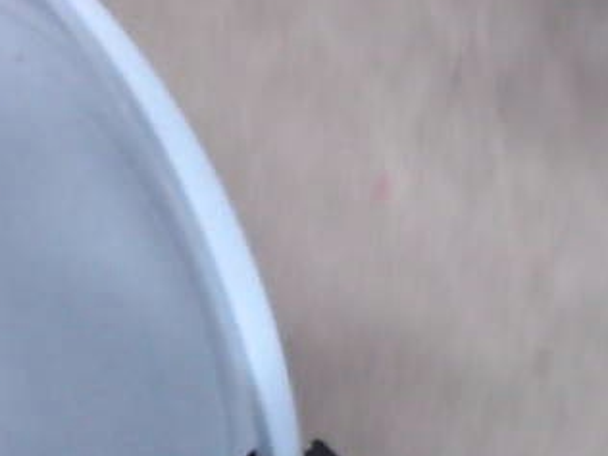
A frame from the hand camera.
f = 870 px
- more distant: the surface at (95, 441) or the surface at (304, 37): surface at (304, 37)
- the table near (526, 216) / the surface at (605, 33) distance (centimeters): 12.4
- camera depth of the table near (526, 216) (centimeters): 48.6
